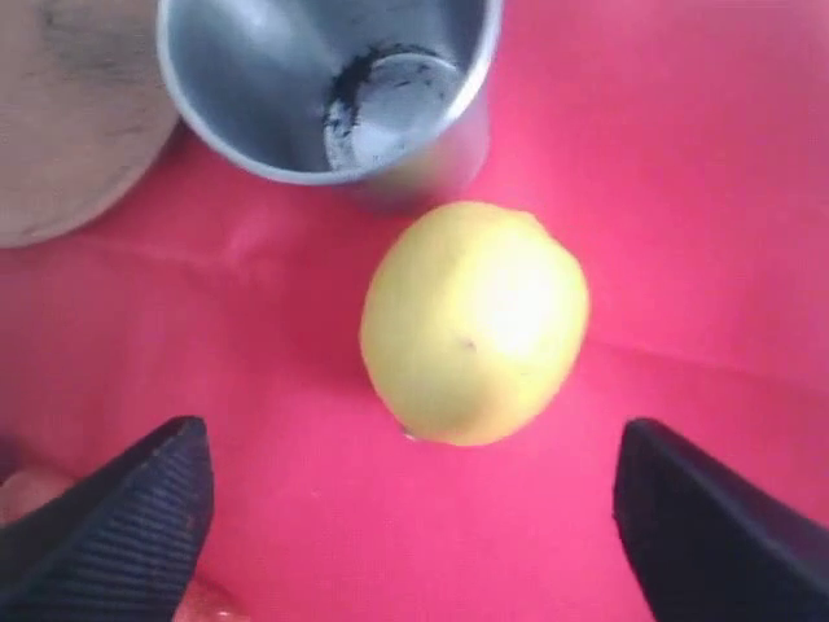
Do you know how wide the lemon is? 60 millimeters.
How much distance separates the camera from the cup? 217 millimeters.
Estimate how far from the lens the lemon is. 147 millimeters.
